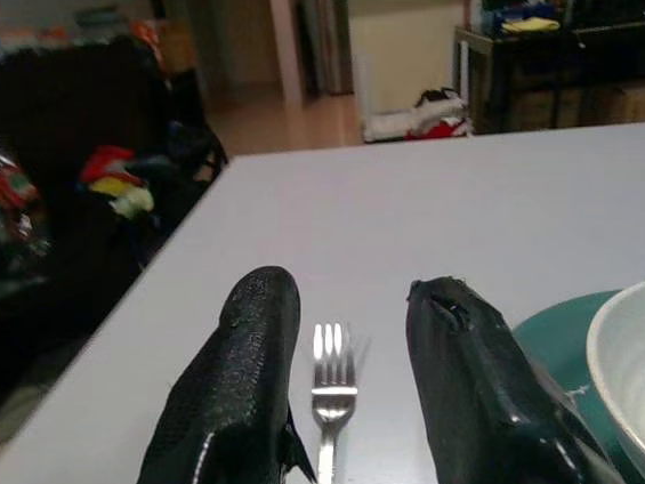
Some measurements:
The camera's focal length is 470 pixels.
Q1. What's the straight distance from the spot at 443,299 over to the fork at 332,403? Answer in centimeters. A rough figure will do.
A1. about 19cm

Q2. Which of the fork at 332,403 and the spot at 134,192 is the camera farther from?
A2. the spot at 134,192

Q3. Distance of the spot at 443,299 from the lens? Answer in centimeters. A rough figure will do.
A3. about 8cm

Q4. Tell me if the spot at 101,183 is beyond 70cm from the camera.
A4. yes

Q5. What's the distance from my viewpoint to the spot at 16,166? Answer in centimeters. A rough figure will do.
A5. about 118cm

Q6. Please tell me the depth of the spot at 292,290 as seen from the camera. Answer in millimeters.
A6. about 92mm

